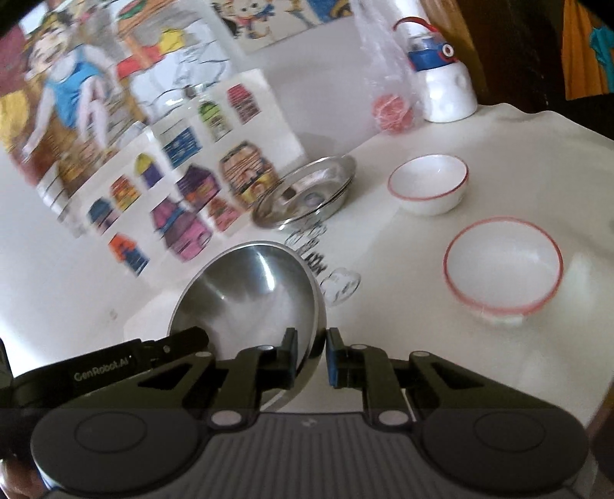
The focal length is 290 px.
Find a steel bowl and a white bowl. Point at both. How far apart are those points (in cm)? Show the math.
Steel bowl: at (314, 191), depth ≈ 41.3 cm
White bowl: at (429, 184), depth ≈ 29.4 cm
Difference across the image ≈ 13.1 cm
Depth difference = 41.3 - 29.4 = 11.9 cm
Total distance = sqrt(difference across the image^2 + depth difference^2) = sqrt(13.1^2 + 11.9^2) = 17.7 cm
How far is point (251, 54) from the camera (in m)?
0.348
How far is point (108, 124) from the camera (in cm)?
30.8
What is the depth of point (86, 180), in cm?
32.8
